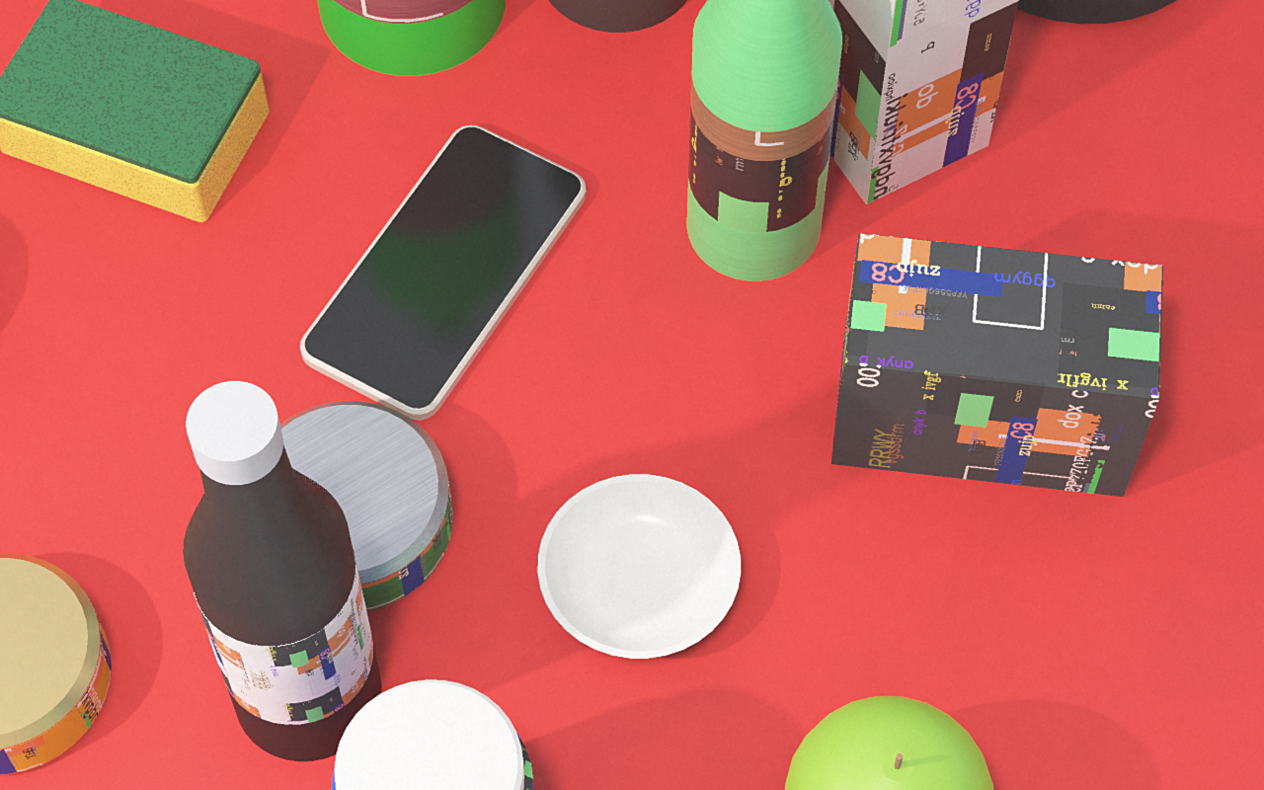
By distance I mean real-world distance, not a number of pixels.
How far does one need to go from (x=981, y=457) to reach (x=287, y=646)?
12.26 inches

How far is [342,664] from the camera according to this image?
39.04 inches

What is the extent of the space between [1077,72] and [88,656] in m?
0.52

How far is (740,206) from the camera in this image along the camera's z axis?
1112mm

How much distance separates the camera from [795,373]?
3.739 ft

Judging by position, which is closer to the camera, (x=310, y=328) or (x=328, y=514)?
(x=328, y=514)

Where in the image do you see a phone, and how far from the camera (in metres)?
[443, 272], 1.155 metres

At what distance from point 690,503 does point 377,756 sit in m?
0.21

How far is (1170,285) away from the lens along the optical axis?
1161 mm

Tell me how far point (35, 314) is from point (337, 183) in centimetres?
14.6

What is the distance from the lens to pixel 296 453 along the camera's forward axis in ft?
3.55

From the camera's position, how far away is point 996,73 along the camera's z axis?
1.15m

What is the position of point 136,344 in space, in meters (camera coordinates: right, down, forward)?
(-0.216, -0.022, 1.147)

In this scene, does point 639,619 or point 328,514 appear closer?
point 328,514

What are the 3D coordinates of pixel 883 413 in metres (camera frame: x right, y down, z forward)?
(0.102, 0.007, 1.073)

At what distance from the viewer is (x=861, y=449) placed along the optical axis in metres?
1.10

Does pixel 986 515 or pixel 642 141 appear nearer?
pixel 986 515

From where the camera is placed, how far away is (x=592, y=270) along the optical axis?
116.5cm

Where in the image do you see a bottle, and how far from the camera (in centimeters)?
(276, 581), 92.1 centimeters
